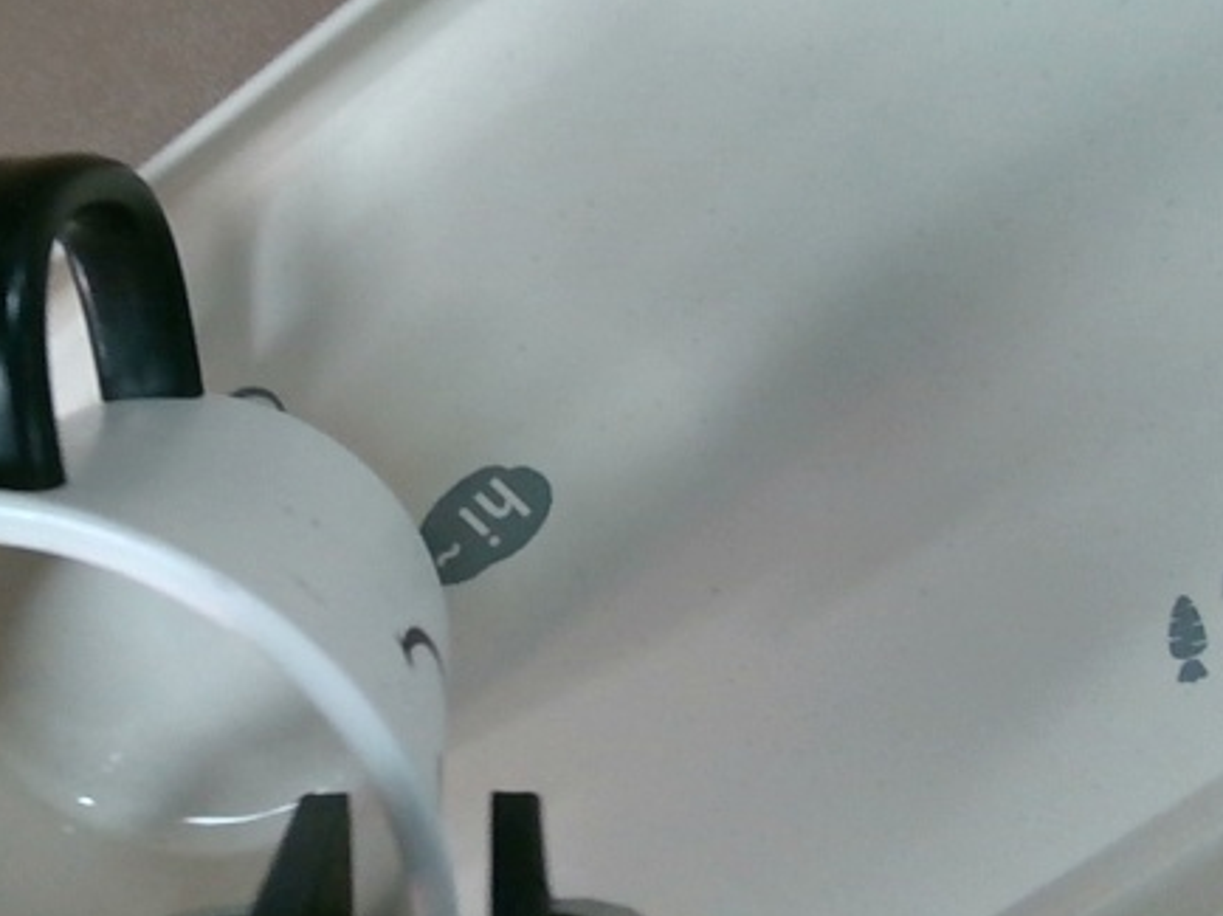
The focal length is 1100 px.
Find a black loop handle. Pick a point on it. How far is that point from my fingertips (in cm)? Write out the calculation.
Where the fingertips would meet: pixel (422, 859), depth ≈ 16.4 cm
Black loop handle: pixel (35, 314), depth ≈ 11.0 cm
Ahead = object depth - fingertip depth = 11.0 - 16.4 = -5.4 cm
Right of the fingertips ≈ -3.6 cm
Down from the fingertips ≈ -7.6 cm
Distance = sqrt(ahead^2 + right^2 + down^2) = sqrt((-5.4)^2 + (-3.6)^2 + (-7.6)^2) = 10.0 cm
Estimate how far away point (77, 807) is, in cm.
19.0
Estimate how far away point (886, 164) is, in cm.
18.1
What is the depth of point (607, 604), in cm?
19.6
